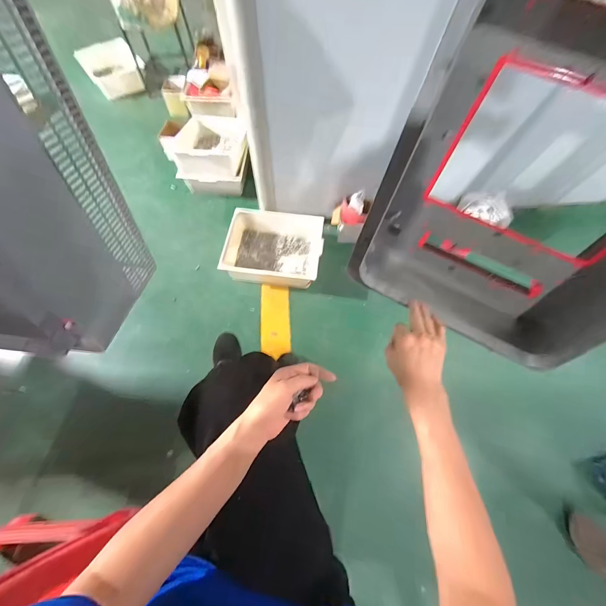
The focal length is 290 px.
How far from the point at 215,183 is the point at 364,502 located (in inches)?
50.81

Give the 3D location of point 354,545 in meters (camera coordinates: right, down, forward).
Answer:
(0.138, 0.649, 0.776)

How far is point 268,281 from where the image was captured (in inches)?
43.46

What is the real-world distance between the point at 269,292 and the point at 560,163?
1195mm

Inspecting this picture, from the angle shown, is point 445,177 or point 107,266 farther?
point 445,177

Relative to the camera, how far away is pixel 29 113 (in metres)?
0.32

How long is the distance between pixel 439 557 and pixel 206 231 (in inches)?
50.12

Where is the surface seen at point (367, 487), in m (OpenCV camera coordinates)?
(0.183, 0.521, 0.818)

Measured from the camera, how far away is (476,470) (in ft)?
3.97

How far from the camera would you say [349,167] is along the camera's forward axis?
100.4cm

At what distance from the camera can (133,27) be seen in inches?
51.83

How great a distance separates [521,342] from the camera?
0.58m

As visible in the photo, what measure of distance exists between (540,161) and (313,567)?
1.43 metres

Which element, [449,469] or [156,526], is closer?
[156,526]

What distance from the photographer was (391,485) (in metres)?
0.80

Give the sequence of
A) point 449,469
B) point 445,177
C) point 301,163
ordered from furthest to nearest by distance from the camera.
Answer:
point 445,177, point 301,163, point 449,469

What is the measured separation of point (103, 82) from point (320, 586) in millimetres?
2270

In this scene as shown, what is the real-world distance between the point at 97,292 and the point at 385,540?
2.901ft

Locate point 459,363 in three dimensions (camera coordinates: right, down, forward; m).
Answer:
(0.682, 0.261, 1.259)

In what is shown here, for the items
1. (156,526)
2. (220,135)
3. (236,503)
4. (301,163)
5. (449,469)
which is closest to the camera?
(156,526)

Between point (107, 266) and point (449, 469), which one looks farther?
point (107, 266)

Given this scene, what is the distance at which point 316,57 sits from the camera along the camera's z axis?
770 millimetres

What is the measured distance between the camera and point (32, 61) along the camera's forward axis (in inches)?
12.43
